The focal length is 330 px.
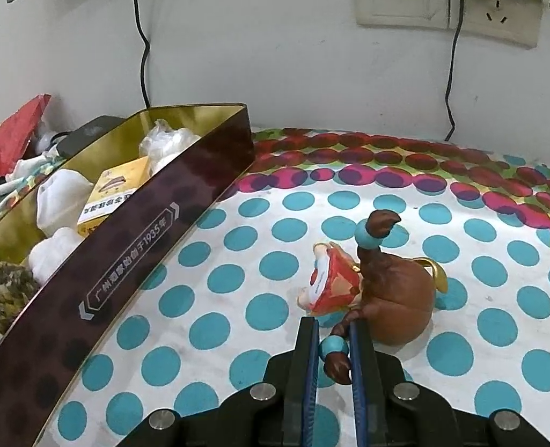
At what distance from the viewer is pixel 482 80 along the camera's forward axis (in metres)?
0.24

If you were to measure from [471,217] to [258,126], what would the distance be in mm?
265

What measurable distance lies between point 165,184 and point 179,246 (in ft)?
0.16

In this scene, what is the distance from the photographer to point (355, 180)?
264mm

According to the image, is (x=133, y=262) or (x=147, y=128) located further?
(x=147, y=128)

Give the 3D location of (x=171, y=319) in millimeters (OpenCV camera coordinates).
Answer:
(-63, 55, 184)

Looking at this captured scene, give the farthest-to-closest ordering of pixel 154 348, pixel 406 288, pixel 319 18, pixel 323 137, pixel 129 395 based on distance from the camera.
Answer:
pixel 323 137
pixel 319 18
pixel 154 348
pixel 129 395
pixel 406 288

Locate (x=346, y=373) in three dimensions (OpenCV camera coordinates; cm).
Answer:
(2.4, 5.3, 10.7)

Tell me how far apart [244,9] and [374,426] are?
0.38 meters

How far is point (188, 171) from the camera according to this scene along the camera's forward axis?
0.23 m

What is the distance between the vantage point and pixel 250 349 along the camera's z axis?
6.31 inches

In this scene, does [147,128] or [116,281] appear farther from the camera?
[147,128]

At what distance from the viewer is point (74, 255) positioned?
0.16 meters

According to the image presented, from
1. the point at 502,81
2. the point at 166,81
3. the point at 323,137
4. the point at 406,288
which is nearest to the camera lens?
the point at 406,288

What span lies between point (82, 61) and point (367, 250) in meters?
0.58

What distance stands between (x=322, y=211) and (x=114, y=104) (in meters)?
0.43

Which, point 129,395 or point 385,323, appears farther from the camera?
point 129,395

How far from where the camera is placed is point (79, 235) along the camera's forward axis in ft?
0.70

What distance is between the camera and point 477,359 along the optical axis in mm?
128

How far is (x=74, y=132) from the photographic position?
45.4 centimetres

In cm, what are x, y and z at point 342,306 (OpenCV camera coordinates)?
(2.7, 3.3, 12.7)

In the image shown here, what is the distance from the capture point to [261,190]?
0.27m

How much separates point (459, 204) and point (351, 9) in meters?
0.21
